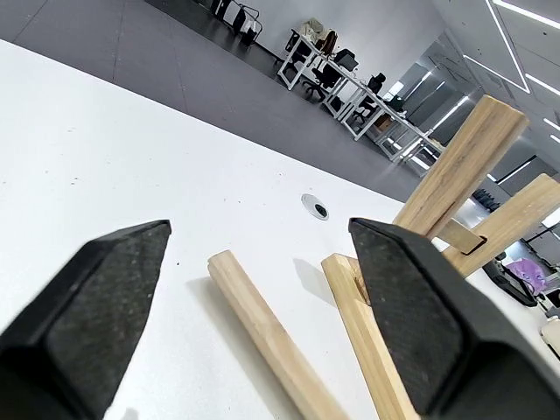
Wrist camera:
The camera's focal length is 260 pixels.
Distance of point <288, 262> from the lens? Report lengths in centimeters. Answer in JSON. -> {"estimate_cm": 29.6}
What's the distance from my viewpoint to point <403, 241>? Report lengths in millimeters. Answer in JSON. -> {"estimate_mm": 68}
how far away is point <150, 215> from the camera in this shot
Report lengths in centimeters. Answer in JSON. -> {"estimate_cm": 23.9}
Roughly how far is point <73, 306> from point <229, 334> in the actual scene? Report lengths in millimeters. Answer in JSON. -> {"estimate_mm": 163}
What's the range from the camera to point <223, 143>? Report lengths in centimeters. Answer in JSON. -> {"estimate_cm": 39.4}
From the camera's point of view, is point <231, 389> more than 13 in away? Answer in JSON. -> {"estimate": false}
